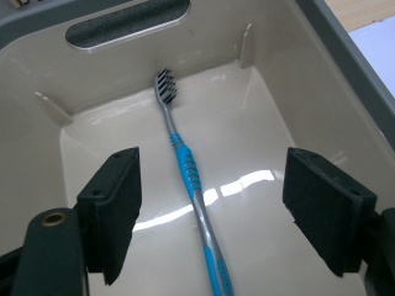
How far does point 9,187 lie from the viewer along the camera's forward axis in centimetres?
14.5

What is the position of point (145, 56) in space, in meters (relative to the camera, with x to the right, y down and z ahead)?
(-0.039, -0.068, 0.196)

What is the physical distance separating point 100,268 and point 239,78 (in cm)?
18.3

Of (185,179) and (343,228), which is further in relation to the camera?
(185,179)

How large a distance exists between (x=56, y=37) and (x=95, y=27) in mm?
29

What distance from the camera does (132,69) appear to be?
8.01 inches

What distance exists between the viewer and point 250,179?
18.7 centimetres

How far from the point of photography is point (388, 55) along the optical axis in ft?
0.70

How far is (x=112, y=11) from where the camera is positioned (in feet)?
0.53

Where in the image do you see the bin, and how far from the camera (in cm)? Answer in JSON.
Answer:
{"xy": [10, 37], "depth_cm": 15.3}

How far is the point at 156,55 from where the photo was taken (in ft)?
0.65

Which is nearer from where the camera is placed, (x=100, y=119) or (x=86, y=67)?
(x=86, y=67)

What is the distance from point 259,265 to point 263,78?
5.39 inches

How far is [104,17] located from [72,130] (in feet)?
0.30

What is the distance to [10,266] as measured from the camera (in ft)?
0.20

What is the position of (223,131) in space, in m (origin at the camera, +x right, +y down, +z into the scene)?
(0.020, -0.013, 0.202)

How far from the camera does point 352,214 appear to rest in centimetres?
6.8

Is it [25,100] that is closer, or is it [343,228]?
[343,228]
